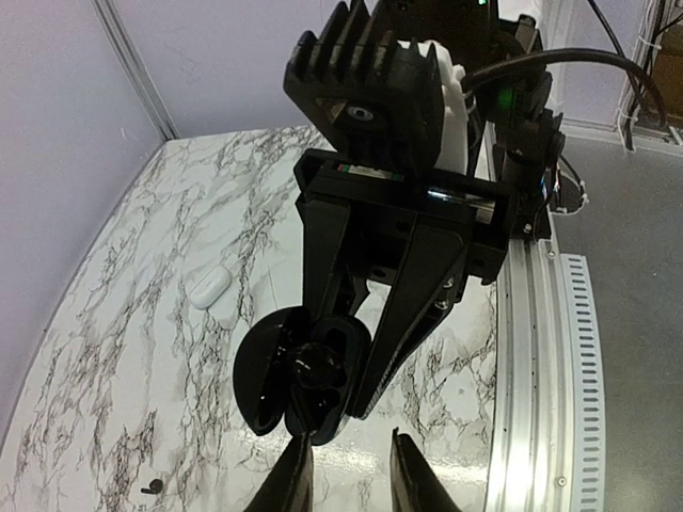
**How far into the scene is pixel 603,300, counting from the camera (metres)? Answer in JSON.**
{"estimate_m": 0.365}

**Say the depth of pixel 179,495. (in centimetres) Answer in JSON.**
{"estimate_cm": 31.3}

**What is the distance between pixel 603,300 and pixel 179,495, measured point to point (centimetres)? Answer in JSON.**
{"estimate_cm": 54.6}

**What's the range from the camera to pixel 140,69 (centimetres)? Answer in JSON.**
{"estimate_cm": 64.2}

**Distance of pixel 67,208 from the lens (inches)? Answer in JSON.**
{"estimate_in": 21.6}

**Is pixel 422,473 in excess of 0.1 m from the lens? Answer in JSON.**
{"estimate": false}

